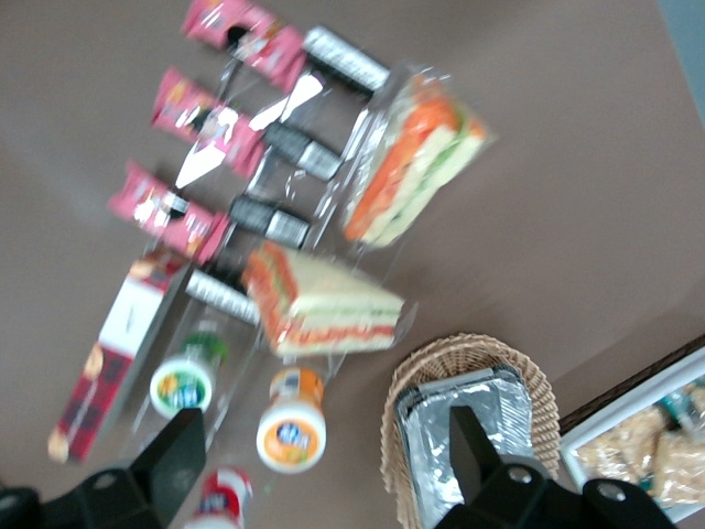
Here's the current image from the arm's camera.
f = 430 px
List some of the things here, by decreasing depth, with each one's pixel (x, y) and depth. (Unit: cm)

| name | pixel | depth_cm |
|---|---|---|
| bread package | [625, 452] | 58.7 |
| bread package | [679, 463] | 57.9 |
| white tray | [674, 377] | 57.3 |
| wicker basket | [459, 354] | 54.3 |
| silver foil pouch | [498, 396] | 50.3 |
| pink snack packet | [144, 201] | 44.5 |
| pink snack packet | [183, 109] | 42.8 |
| red rectangular box | [127, 333] | 42.6 |
| pink snack packet | [271, 46] | 42.3 |
| wrapped sandwich | [307, 304] | 28.8 |
| wrapped sandwich | [429, 137] | 27.4 |

